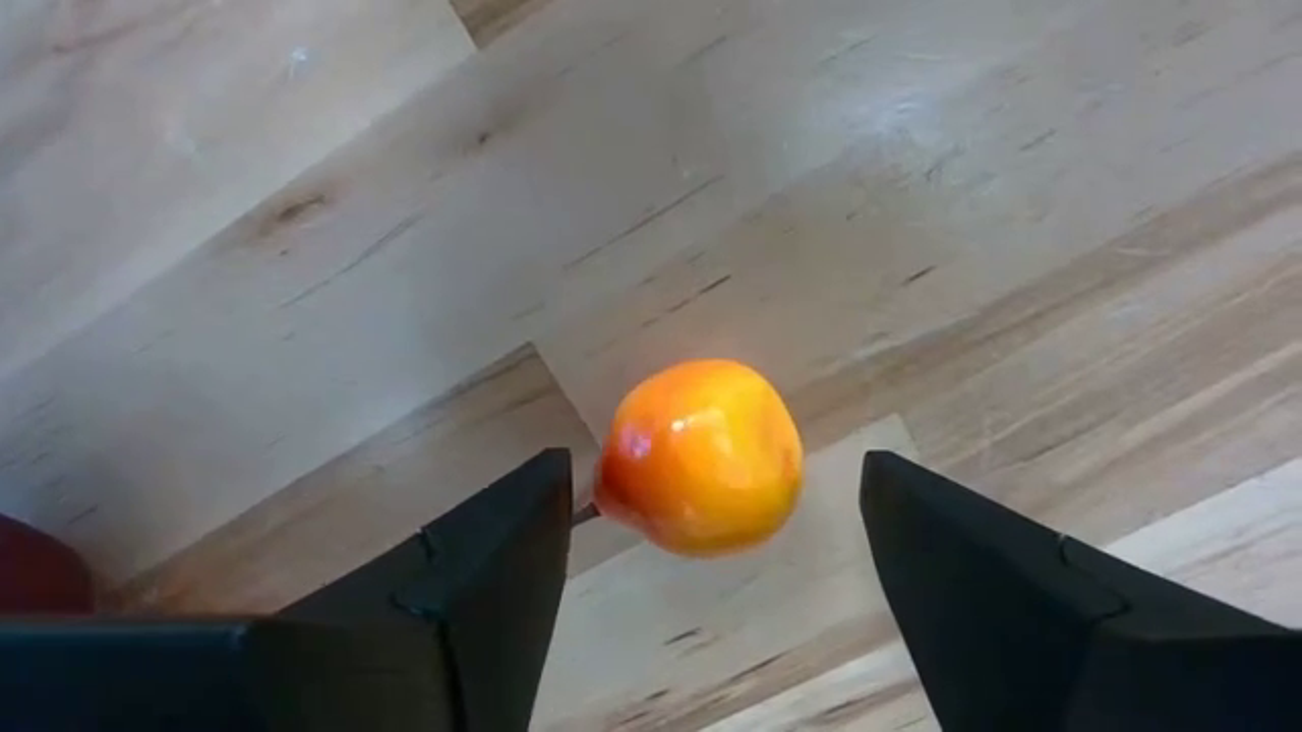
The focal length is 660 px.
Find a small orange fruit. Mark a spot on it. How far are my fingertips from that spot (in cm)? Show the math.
Where the fingertips would meet: at (716, 486), depth ≈ 11.0 cm
Small orange fruit: at (698, 468), depth ≈ 10.0 cm
Ahead = object depth - fingertip depth = 10.0 - 11.0 = -1.0 cm
Right of the fingertips ≈ -0.4 cm
Down from the fingertips ≈ -0.4 cm
Straight-line distance = sqrt(ahead^2 + right^2 + down^2) = sqrt((-1.0)^2 + (-0.4)^2 + (-0.4)^2) = 1.1 cm
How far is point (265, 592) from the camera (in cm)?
13.4
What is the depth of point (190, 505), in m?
0.129
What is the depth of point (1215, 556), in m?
0.124
